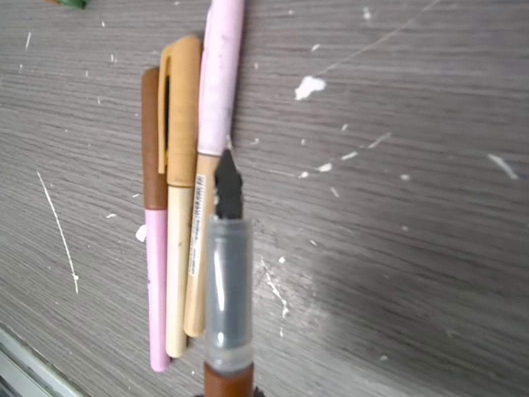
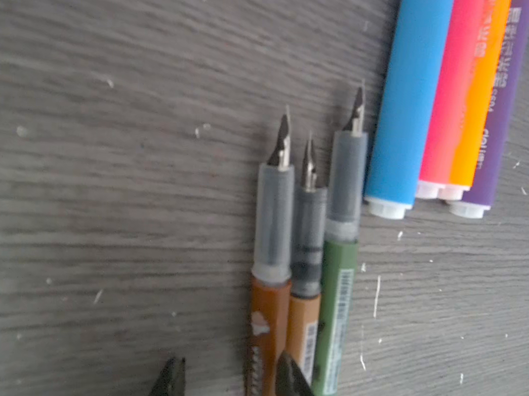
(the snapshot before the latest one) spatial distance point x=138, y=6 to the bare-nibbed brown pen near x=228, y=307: 15 cm.
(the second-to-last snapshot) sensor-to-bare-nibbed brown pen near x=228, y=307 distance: 8 cm.
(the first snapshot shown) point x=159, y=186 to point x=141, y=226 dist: 3 cm.
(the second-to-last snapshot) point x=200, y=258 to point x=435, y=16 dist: 11 cm.
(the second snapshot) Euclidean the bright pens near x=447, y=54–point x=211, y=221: 9 cm.
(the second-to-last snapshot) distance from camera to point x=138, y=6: 16 cm.
